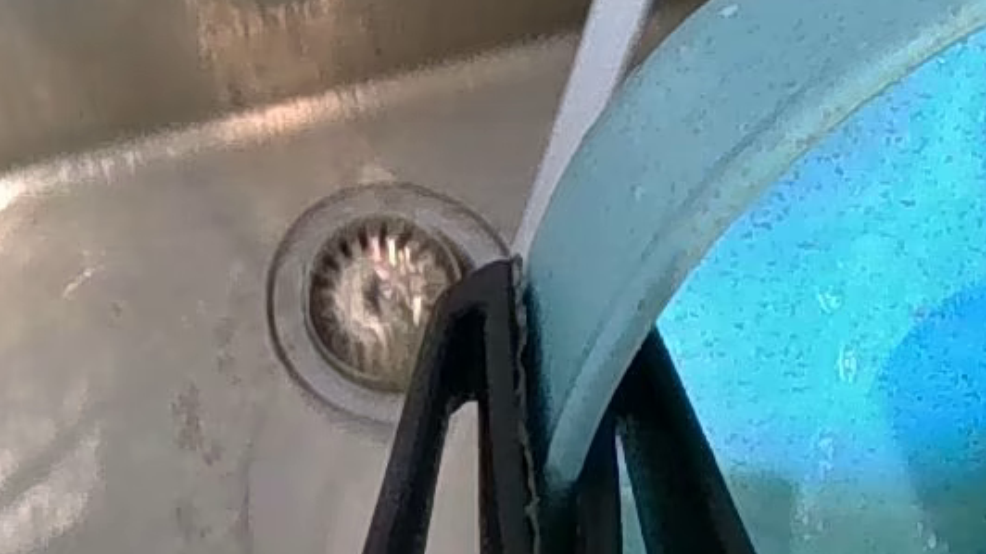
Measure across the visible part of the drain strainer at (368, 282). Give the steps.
True size: about 10.6 cm
Opposite edges: (301, 385), (429, 192)
Size in the image = sqrt((429 - 301)^2 + (385 - 192)^2) = 232 px
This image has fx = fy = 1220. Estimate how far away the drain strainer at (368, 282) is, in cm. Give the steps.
Distance from the camera = focal length * true size / size in the image = 1220 * 10.6 / 232 = 55.7 cm
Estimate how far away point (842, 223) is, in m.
0.154
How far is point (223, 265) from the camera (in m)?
0.526
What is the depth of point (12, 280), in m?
0.504
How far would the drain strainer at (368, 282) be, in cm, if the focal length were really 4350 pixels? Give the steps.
Distance from the camera = focal length * true size / size in the image = 4350 * 10.6 / 232 = 198.8 cm
